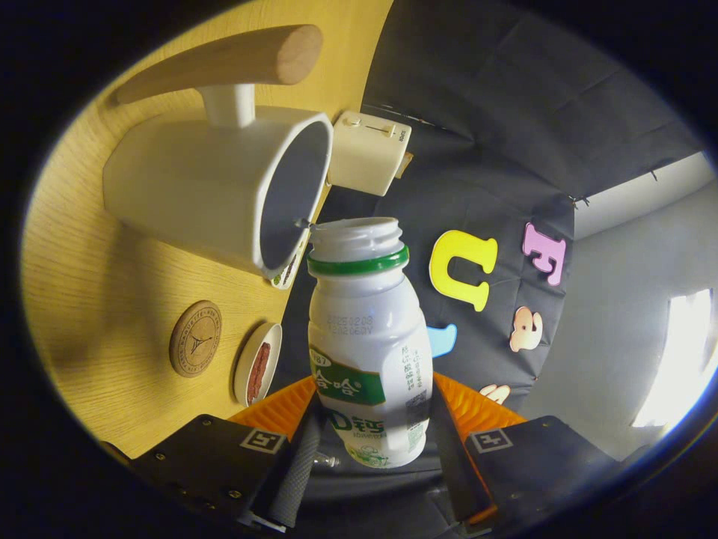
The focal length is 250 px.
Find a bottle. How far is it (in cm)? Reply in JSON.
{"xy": [369, 346], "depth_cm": 8.6}
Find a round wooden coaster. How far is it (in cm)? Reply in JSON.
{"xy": [197, 332], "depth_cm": 21.0}
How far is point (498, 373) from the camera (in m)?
1.019
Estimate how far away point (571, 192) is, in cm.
122.7
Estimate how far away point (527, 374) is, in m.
1.070
